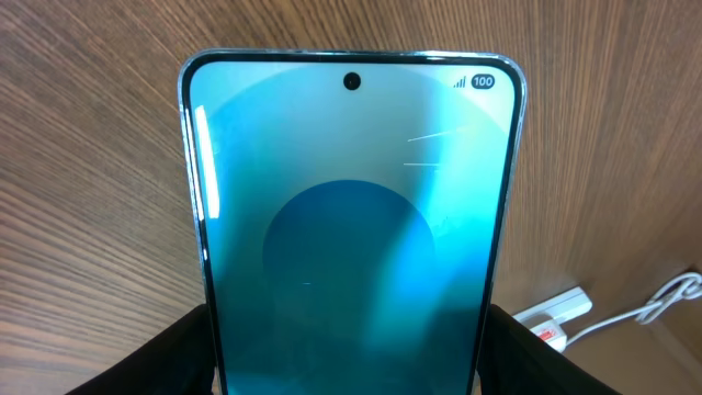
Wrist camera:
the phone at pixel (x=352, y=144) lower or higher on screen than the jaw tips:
higher
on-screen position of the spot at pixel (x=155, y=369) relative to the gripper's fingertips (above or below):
below
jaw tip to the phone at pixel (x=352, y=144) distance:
5.0 cm
